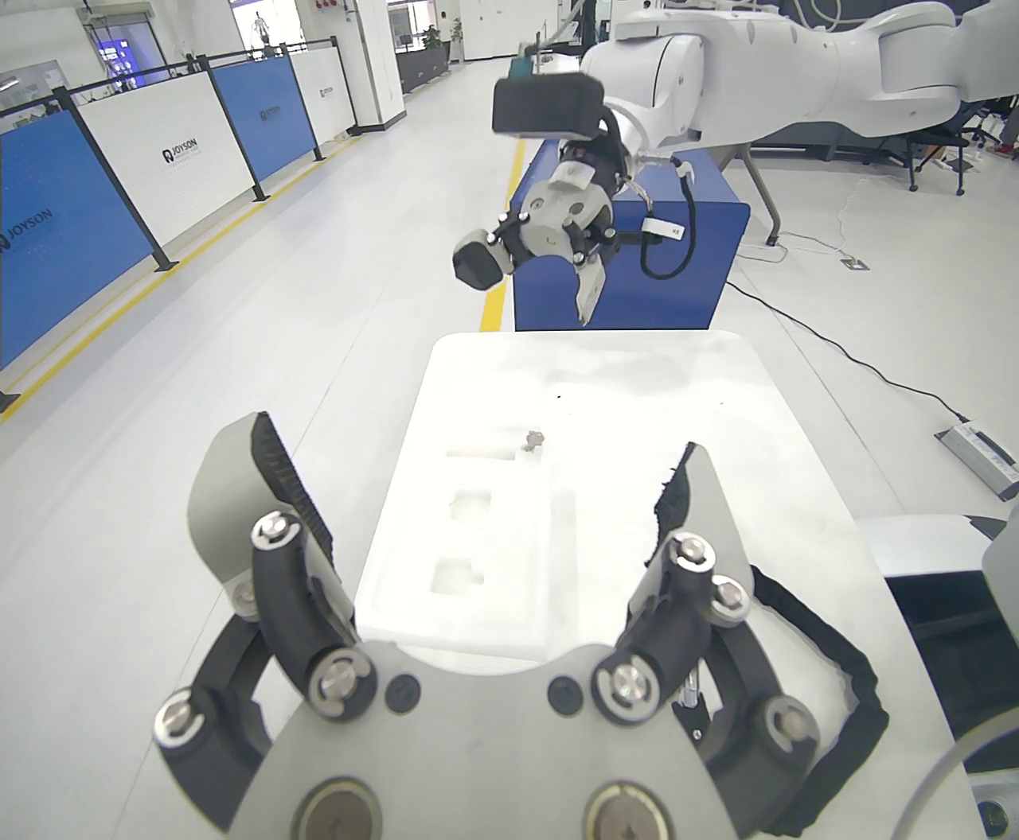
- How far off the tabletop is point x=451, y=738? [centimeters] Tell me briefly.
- It's 36.9 cm up.
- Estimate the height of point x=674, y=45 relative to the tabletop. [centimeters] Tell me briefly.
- It's 43.2 cm up.
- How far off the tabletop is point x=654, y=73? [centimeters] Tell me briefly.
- It's 41.3 cm up.
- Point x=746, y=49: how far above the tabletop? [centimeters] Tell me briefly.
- It's 42.9 cm up.
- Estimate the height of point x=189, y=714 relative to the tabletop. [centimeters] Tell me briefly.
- Its height is 36.7 cm.
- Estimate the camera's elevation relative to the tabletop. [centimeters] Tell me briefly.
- It's 43.8 cm up.
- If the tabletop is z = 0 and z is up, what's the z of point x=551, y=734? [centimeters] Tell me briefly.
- It's 36.7 cm up.
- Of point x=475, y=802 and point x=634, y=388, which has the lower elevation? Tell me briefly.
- It's point x=634, y=388.
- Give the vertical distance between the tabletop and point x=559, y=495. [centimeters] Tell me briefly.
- Its height is 0.0 cm.
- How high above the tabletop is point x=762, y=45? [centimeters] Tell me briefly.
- It's 43.2 cm up.
